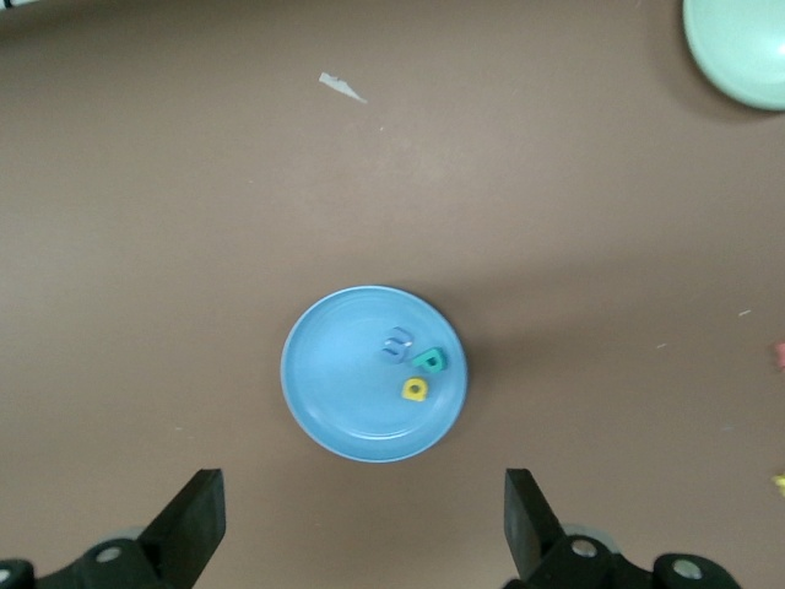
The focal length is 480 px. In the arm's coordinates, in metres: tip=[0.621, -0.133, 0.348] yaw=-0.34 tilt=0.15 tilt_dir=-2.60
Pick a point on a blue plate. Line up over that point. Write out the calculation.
Blue plate: at (341, 383)
Where the gripper would land: (416, 296)
Offset right in the image: about -0.085 m
Offset up in the image: about -0.101 m
Image right, in the arm's axes = (cos(yaw), sin(yaw)) = (cos(-0.34), sin(-0.34)) = (0.943, -0.333)
Image up, in the arm's axes = (-sin(yaw), cos(yaw)) = (0.333, 0.943)
Move = offset right * image right + offset up * image up = -0.085 * (0.943, -0.333) + (-0.101) * (0.333, 0.943) = (-0.114, -0.067) m
New position = tip + move = (0.621, -0.133) + (-0.114, -0.067) = (0.507, -0.200) m
Distance to move = sqrt((-0.114)^2 + (-0.067)^2) = 0.132 m
Lined up before the move (within 0.02 m)? 0.132 >= 0.02, so no
